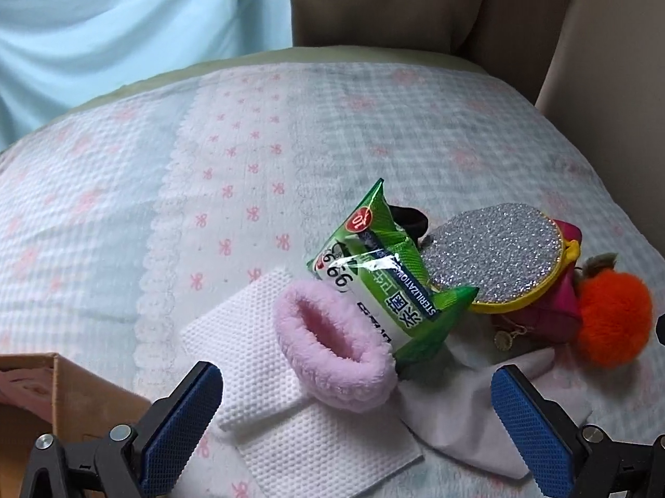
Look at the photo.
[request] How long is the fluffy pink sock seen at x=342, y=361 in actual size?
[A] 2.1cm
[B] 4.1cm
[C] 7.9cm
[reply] [C]
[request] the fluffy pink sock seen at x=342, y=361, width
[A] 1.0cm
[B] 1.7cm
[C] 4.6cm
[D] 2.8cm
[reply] [C]
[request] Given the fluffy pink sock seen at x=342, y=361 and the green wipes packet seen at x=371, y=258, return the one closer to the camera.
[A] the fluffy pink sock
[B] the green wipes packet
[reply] [A]
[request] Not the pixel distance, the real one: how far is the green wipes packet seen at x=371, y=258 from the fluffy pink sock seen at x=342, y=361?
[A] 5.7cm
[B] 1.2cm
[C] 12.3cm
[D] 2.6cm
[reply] [A]
